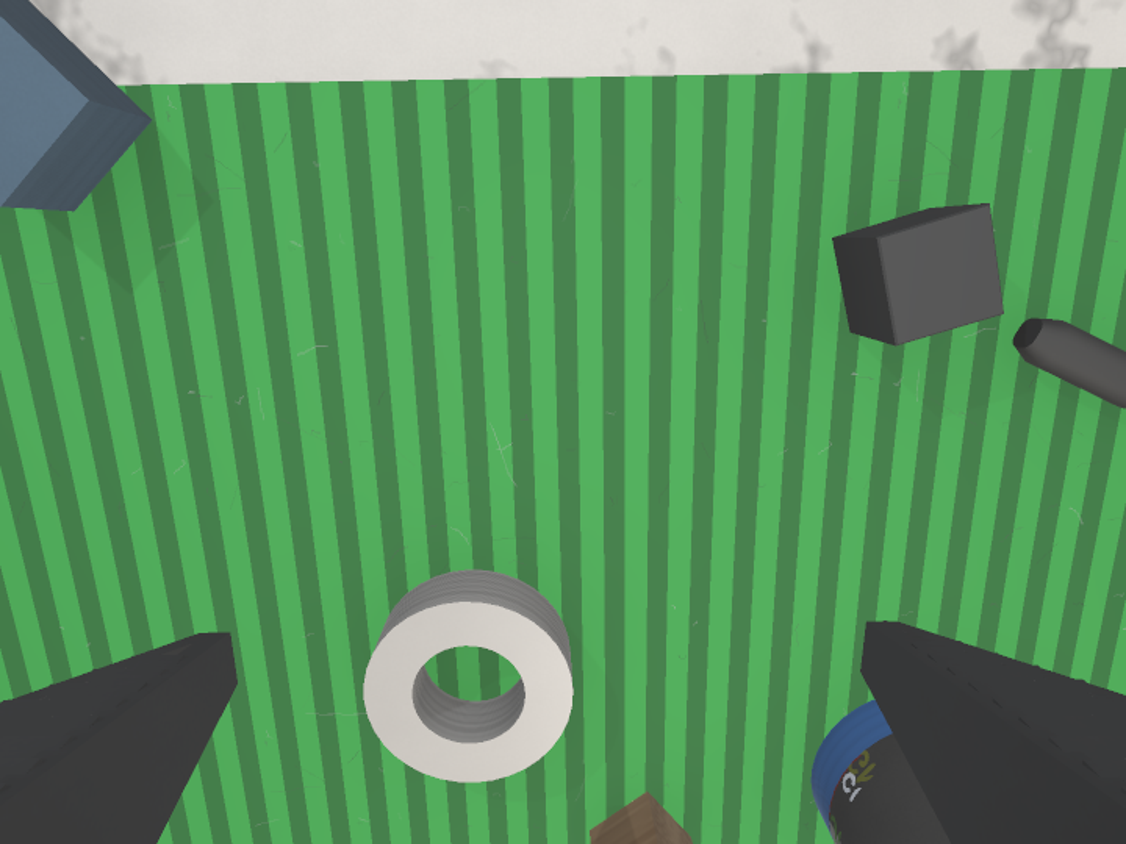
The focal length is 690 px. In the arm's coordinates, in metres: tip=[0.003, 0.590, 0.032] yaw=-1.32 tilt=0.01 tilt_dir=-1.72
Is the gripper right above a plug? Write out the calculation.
Plug: at (1075, 357)
Where the gripper would land: (547, 470)
Offset right in the image ~ 0.140 m
Offset up in the image ~ 0.033 m
Image right, in the arm's axes = (cos(yaw), sin(yaw)) = (cos(-1.32), sin(-1.32)) = (0.248, -0.969)
Image up, in the arm's axes = (-sin(yaw), cos(yaw)) = (0.969, 0.248)
Move = offset right * image right + offset up * image up = 0.140 * (0.248, -0.969) + 0.033 * (0.969, 0.248) = (0.067, -0.127) m
New position = tip + move = (0.003, 0.590) + (0.067, -0.127) = (0.070, 0.463) m
Distance to move = sqrt(0.067**2 + (-0.127)**2) = 0.144 m
Lined up (within 0.02 m)? 0.144 >= 0.02, so no
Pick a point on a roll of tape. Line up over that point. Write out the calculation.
Roll of tape: at (460, 724)
Where the gripper would land: (547, 470)
Offset right in the image ~ -0.028 m
Offset up in the image ~ -0.076 m
Image right, in the arm's axes = (cos(yaw), sin(yaw)) = (cos(-1.32), sin(-1.32)) = (0.248, -0.969)
Image up, in the arm's axes = (-sin(yaw), cos(yaw)) = (0.969, 0.248)
Move = offset right * image right + offset up * image up = -0.028 * (0.248, -0.969) + (-0.076) * (0.969, 0.248) = (-0.081, 0.008) m
New position = tip + move = (0.003, 0.590) + (-0.081, 0.008) = (-0.078, 0.598) m
Distance to move = sqrt((-0.081)**2 + 0.008**2) = 0.081 m
Lined up before moving (within 0.02 m)? 0.081 >= 0.02, so no
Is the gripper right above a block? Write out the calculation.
Block: at (920, 274)
Where the gripper would land: (547, 470)
Offset right in the image ~ 0.088 m
Offset up in the image ~ 0.056 m
Image right, in the arm's axes = (cos(yaw), sin(yaw)) = (cos(-1.32), sin(-1.32)) = (0.248, -0.969)
Image up, in the arm's axes = (-sin(yaw), cos(yaw)) = (0.969, 0.248)
Move = offset right * image right + offset up * image up = 0.088 * (0.248, -0.969) + 0.056 * (0.969, 0.248) = (0.076, -0.071) m
New position = tip + move = (0.003, 0.590) + (0.076, -0.071) = (0.079, 0.519) m
Distance to move = sqrt(0.076**2 + (-0.071)**2) = 0.104 m
Lined up (within 0.02 m)? 0.104 >= 0.02, so no
